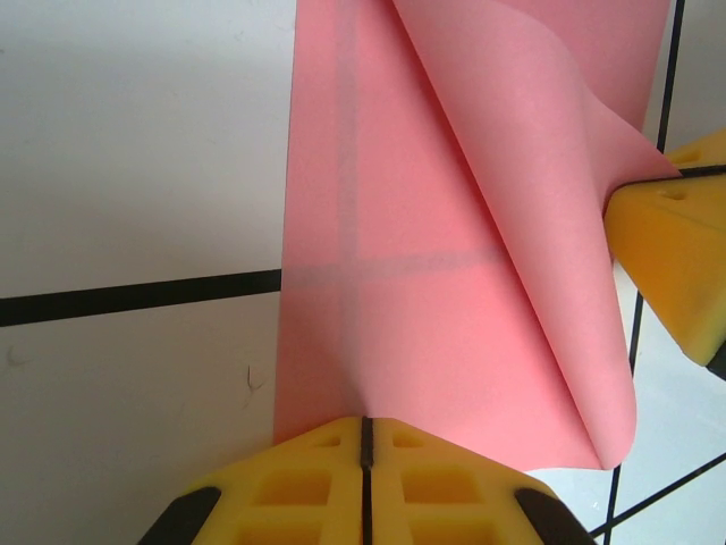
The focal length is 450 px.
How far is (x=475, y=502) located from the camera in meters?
0.06

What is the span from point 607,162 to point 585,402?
6.3cm

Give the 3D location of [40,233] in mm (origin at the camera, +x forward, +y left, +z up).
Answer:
(62, 45, 6)

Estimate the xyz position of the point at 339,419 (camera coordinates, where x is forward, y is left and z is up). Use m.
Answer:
(0.089, 0.004, -0.029)

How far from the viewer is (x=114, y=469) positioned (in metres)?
0.07

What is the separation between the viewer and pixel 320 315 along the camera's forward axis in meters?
0.09

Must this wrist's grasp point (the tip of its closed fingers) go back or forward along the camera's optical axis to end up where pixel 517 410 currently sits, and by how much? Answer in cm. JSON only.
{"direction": "forward", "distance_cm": 2.5}

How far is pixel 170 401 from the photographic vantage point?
0.248 ft

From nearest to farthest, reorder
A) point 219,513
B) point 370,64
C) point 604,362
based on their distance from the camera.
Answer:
point 219,513 → point 370,64 → point 604,362

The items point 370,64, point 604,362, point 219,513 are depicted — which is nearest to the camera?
point 219,513

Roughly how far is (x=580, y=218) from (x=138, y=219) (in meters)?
0.08

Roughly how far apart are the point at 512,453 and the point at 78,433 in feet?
0.34

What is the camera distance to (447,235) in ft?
0.32

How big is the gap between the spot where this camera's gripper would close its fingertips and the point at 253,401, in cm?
2.6

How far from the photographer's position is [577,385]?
11.8cm

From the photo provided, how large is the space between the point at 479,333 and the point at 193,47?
0.08 m

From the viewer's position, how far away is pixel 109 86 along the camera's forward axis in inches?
2.48

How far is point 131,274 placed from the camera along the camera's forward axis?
6.9 cm

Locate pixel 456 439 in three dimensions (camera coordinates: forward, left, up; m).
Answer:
(0.110, -0.024, -0.041)

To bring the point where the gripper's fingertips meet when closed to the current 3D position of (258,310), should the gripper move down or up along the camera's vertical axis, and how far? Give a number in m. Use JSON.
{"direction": "up", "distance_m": 0.028}

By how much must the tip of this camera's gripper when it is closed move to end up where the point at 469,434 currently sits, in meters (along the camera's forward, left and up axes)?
(0.018, -0.026, -0.006)

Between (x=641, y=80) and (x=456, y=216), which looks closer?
(x=456, y=216)

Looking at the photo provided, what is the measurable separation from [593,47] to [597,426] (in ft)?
0.33

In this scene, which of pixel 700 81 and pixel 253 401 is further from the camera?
pixel 700 81

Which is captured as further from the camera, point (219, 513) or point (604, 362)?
point (604, 362)

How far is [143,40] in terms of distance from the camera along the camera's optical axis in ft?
0.21

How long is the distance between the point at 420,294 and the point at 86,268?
62mm
